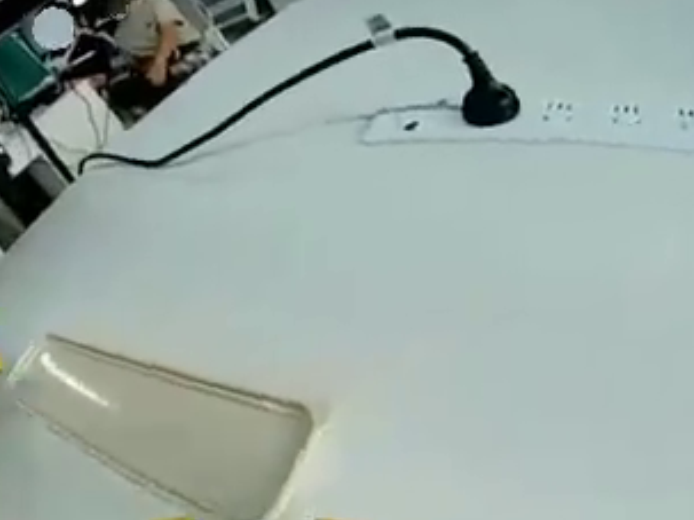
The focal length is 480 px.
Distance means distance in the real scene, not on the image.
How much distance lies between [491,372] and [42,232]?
1.402 ft

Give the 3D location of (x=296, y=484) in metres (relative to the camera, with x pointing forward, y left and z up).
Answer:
(0.126, 0.013, -0.063)

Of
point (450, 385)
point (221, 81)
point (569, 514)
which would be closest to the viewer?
point (569, 514)

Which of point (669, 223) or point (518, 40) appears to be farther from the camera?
point (518, 40)

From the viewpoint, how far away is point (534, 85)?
24.4 centimetres

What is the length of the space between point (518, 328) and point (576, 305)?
0.066 ft

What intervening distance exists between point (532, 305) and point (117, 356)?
176 mm

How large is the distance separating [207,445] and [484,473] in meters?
0.090

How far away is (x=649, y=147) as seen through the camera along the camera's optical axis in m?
0.175

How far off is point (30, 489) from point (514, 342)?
19.7cm

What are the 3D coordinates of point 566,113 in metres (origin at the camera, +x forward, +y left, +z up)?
(0.214, -0.110, 0.073)

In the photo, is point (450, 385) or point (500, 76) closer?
point (450, 385)

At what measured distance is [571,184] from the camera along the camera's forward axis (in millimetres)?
176

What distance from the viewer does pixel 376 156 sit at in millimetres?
246

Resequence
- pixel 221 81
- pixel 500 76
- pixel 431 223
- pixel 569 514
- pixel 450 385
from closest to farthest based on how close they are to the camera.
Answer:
pixel 569 514
pixel 450 385
pixel 431 223
pixel 500 76
pixel 221 81

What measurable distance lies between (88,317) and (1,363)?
83 mm

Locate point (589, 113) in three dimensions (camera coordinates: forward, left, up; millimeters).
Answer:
(206, -120, 72)

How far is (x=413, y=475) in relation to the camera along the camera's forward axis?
11.7 centimetres

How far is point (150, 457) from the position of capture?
0.150 meters

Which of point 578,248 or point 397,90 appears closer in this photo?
point 578,248

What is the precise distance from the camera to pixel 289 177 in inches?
10.38

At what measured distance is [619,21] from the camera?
275 millimetres

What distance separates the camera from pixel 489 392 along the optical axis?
12.7cm
